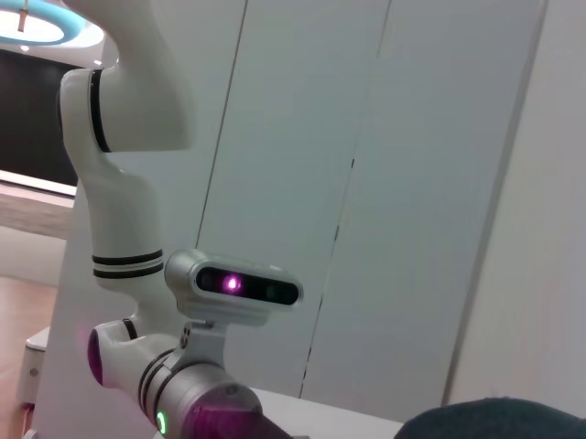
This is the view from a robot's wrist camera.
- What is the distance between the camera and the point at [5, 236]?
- The depth is 458.6cm.
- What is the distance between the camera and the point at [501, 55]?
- The depth is 131.2cm.
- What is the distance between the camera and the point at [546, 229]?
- The depth is 104.9cm.
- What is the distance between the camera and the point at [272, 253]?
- The depth is 141.9cm.
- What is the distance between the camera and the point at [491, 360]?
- The depth is 117.9cm.
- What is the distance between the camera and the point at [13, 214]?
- The depth is 519.4cm.
